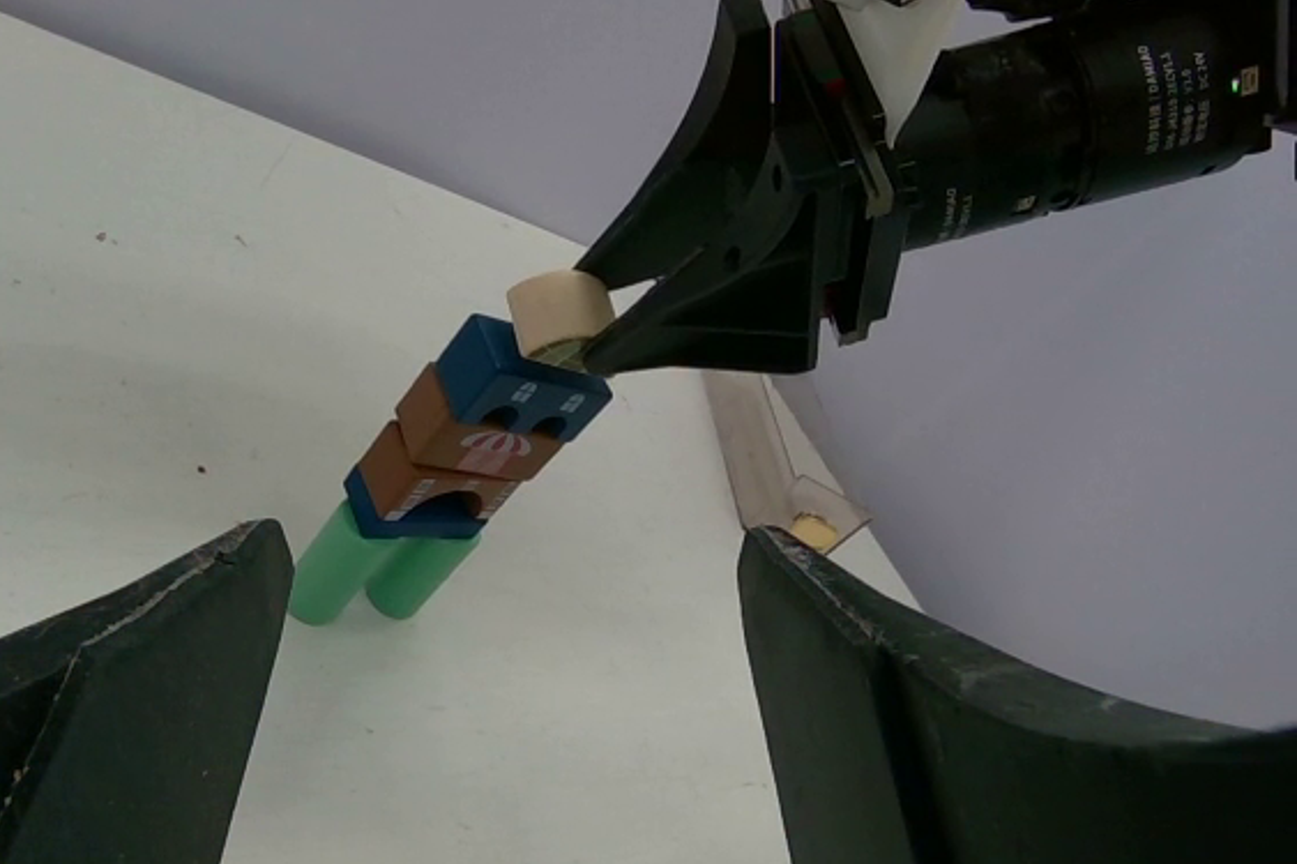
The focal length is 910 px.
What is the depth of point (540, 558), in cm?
53.2
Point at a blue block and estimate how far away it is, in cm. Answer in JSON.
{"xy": [496, 388], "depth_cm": 32.3}
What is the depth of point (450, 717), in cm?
41.5
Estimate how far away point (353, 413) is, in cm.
51.8
